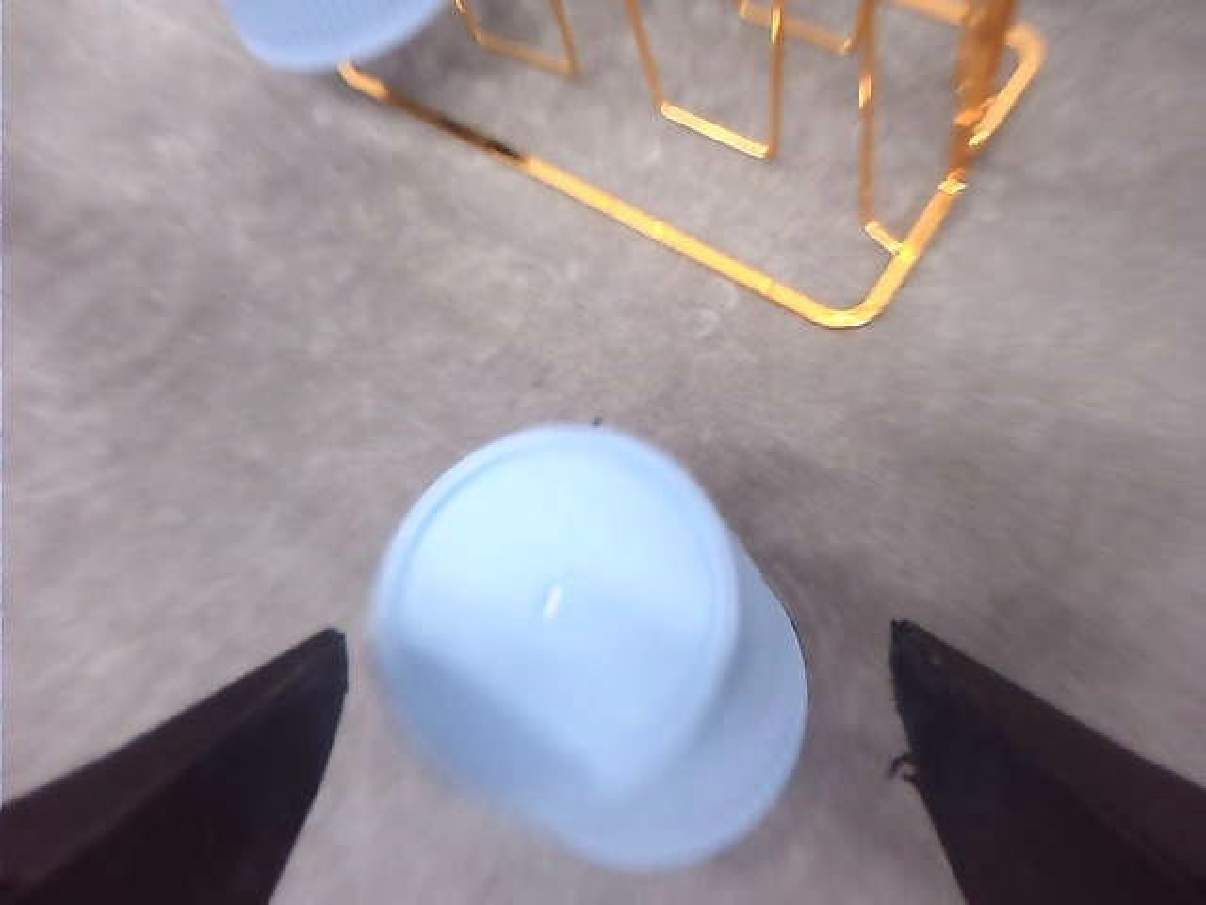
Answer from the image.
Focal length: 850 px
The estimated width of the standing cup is 2.1 inches.
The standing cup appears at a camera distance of 4.9 inches.
